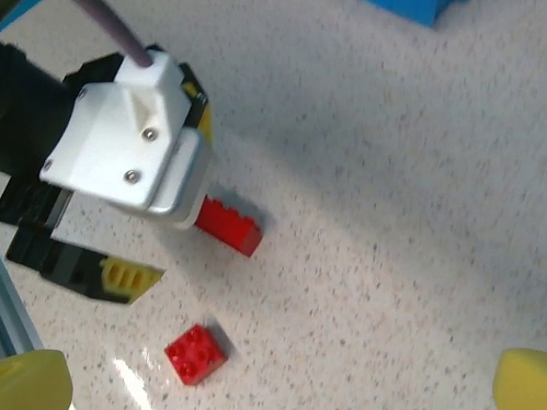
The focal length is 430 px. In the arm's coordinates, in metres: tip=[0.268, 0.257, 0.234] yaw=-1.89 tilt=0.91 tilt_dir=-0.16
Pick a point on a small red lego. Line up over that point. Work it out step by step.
Small red lego: pixel (196, 355)
Spot straight below the gripper: (345, 398)
Gap right in the image ~ -0.101 m
Gap up in the image ~ 0.029 m
Image right, in the arm's axes = (cos(yaw), sin(yaw)) = (cos(-1.89), sin(-1.89)) = (-0.314, -0.949)
Image up, in the arm's axes = (-sin(yaw), cos(yaw)) = (0.949, -0.314)
Move = gap right * image right + gap up * image up = -0.101 * (-0.314, -0.949) + 0.029 * (0.949, -0.314) = (0.059, 0.087) m
New position = tip + move = (0.268, 0.257) + (0.059, 0.087) = (0.327, 0.344) m
Length of the move = sqrt(0.059**2 + 0.087**2) = 0.105 m
Lined up before moving (within 0.02 m)? 0.105 >= 0.02, so no
